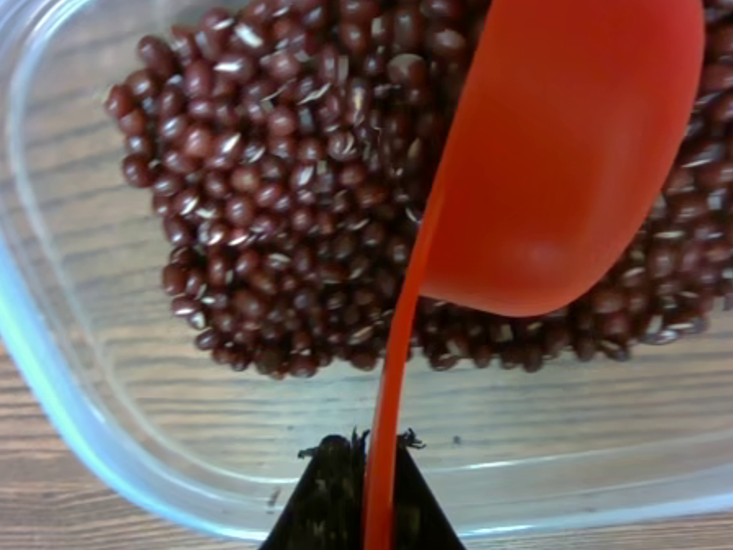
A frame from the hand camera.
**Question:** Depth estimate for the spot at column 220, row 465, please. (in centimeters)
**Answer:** 20.3 cm

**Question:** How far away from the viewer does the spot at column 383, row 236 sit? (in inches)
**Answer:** 4.9 in

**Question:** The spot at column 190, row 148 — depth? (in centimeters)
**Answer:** 12.2 cm

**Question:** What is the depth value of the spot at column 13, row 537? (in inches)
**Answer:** 9.0 in

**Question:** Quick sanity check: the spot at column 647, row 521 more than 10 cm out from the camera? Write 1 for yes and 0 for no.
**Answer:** 1

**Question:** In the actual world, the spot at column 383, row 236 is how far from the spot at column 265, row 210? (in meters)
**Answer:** 0.029 m

